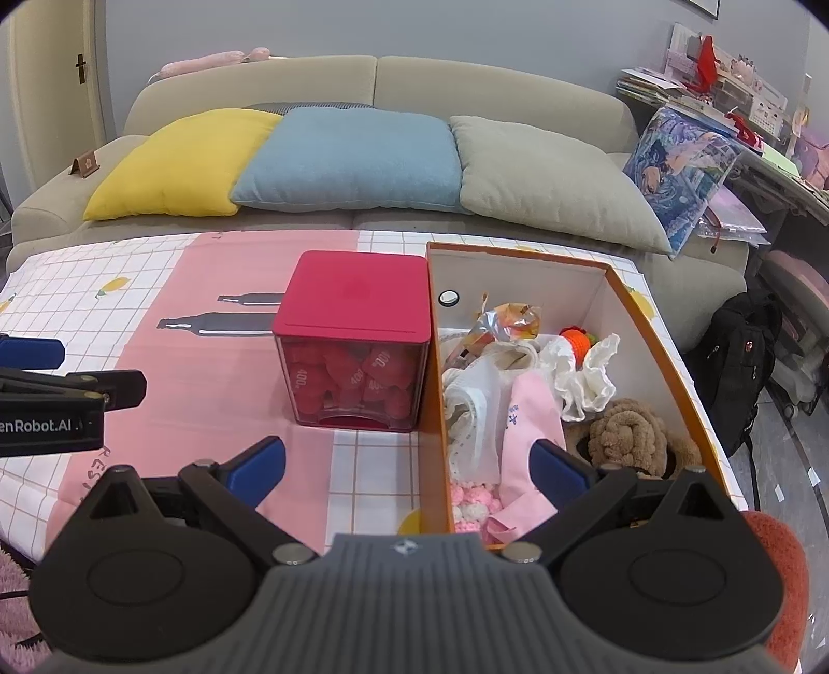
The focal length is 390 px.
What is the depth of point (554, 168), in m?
0.645
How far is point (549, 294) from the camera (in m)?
0.420
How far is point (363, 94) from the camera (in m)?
1.060
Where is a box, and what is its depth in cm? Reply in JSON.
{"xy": [352, 324], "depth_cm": 28.4}
